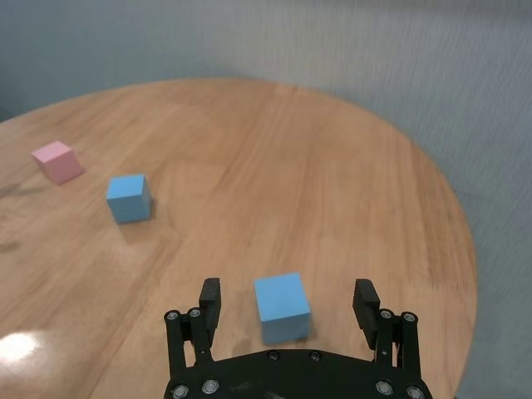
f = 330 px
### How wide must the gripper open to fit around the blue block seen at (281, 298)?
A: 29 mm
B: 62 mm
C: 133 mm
A

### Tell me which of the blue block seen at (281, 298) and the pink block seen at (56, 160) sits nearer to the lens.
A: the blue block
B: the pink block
A

